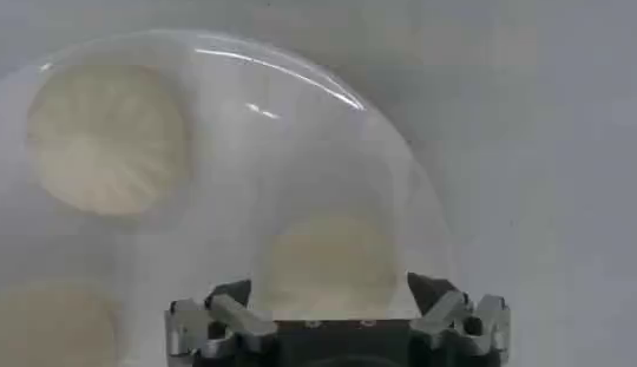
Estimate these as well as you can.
The picture puts the surface at (90, 137) at a depth of 21.5 cm.
A string stretched from the surface at (324, 196) to the surface at (90, 137) would measure 14.1 cm.
From the surface at (330, 130) to the surface at (171, 171) it is 9.9 cm.
The surface at (448, 163) appears at a camera distance of 27.1 cm.
